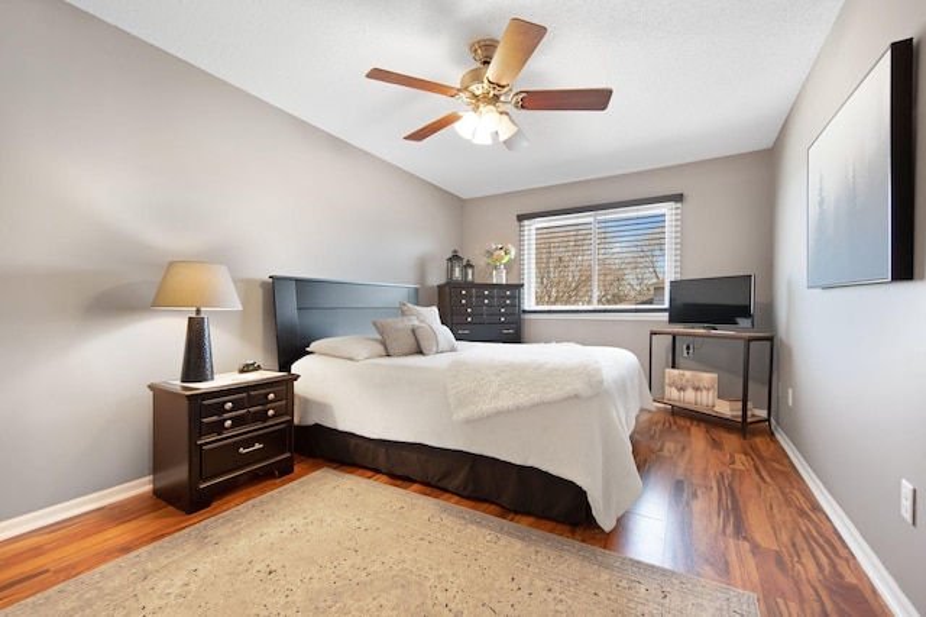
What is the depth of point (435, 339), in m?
3.05
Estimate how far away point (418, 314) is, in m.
3.42
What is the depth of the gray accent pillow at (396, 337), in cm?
298.2
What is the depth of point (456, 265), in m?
4.81
